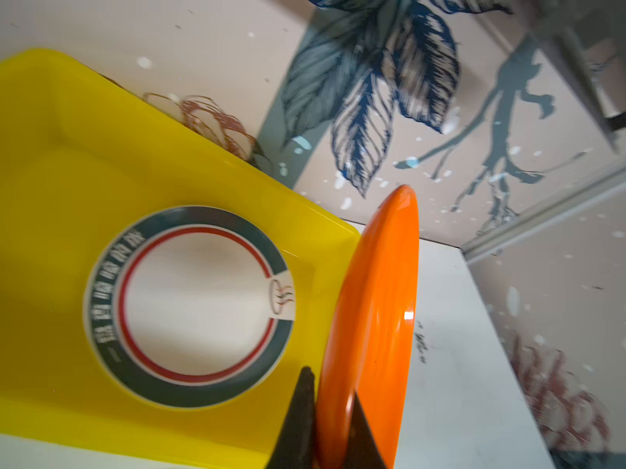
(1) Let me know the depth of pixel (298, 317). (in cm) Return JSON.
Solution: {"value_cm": 35.0}
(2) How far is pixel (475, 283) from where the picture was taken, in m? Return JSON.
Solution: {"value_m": 0.719}
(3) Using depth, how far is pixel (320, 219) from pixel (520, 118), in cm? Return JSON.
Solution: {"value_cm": 34.6}
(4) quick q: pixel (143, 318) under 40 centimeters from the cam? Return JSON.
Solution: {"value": true}
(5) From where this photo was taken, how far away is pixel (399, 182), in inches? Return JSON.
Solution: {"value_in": 18.7}
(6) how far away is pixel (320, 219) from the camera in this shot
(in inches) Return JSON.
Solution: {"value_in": 13.1}
